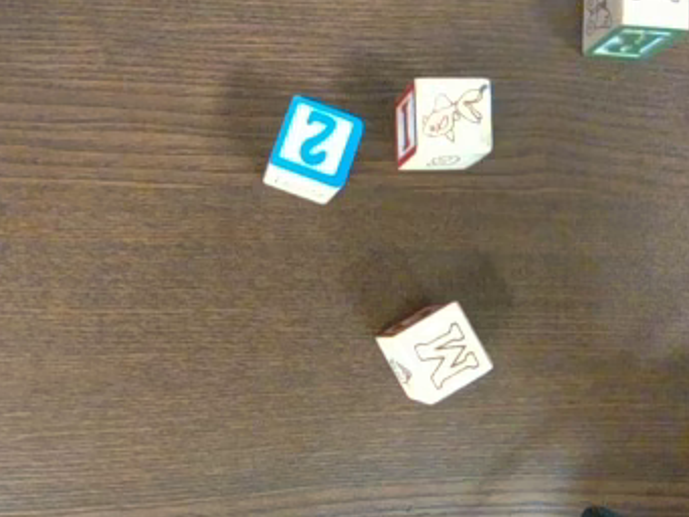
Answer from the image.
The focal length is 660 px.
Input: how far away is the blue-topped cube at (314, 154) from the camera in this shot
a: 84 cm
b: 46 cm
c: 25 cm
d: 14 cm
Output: c
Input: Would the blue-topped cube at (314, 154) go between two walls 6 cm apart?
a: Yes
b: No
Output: a
